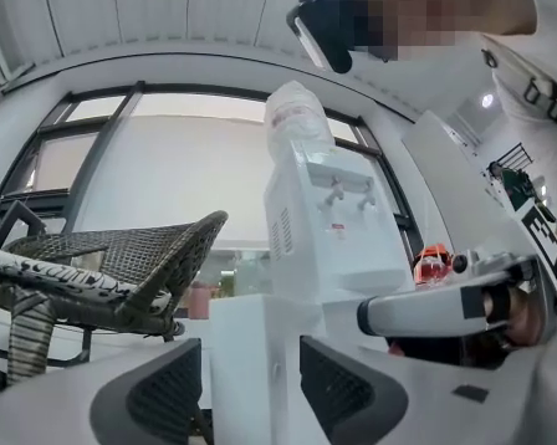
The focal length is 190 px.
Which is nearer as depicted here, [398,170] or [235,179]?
[235,179]

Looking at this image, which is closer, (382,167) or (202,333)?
(202,333)

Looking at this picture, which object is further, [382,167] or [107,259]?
[382,167]

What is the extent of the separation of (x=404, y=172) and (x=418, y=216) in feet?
1.540

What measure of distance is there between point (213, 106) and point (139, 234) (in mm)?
1680

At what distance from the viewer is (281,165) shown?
573 millimetres

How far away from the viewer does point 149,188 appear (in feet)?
3.369

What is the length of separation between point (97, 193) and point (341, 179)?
4.509 ft

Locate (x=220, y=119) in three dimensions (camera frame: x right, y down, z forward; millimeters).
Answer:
(-487, -927, 1544)

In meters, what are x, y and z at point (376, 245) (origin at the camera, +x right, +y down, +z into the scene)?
(0.257, 0.055, 0.471)

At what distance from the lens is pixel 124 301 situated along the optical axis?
0.120 meters

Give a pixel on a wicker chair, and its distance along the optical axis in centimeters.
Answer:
(147, 252), 43.4 centimeters

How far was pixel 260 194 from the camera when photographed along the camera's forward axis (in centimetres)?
125.8

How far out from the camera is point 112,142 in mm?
1102

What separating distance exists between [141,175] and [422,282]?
2033 mm

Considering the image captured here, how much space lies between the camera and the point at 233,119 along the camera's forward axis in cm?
158.9

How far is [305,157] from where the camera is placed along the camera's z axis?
1.622ft

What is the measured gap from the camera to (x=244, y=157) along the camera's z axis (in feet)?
4.544
